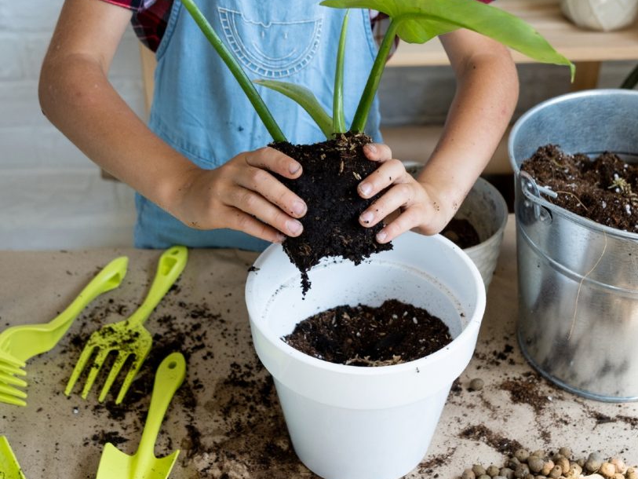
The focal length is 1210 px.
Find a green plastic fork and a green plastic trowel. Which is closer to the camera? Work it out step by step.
Green plastic fork: pixel (127, 334), depth ≈ 116.3 cm
Green plastic trowel: pixel (137, 470), depth ≈ 104.3 cm
Depths: 104.3 < 116.3
Answer: green plastic trowel
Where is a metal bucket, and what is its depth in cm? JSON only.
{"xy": [620, 273], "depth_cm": 107.7}
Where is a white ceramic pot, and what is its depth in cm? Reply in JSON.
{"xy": [364, 396], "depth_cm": 96.5}
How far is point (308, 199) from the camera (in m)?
0.943
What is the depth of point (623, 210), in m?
1.123
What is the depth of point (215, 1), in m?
1.168
